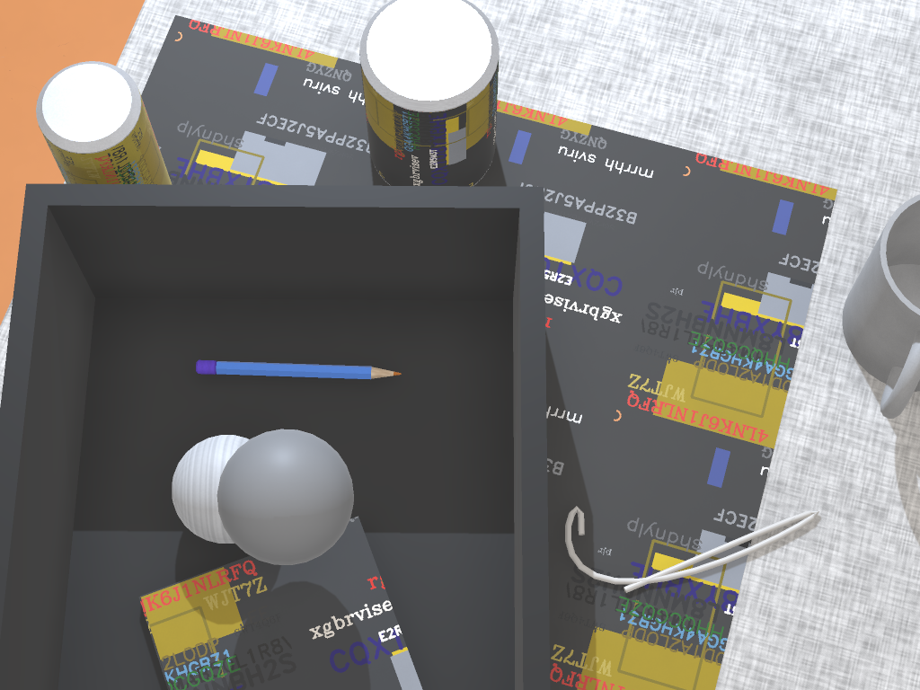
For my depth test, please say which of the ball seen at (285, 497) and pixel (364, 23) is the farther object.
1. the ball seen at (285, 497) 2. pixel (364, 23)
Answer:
2.
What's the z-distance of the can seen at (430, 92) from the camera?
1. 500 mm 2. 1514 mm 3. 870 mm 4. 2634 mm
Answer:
3.
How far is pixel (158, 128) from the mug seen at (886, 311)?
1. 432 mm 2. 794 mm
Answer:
1.
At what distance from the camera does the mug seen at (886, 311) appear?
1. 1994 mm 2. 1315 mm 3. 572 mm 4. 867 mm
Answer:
4.
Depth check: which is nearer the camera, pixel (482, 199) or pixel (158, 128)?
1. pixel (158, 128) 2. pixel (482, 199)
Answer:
2.
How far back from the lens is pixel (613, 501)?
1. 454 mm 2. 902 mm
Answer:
2.
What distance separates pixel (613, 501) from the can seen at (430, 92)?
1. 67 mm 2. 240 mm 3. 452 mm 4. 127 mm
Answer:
2.
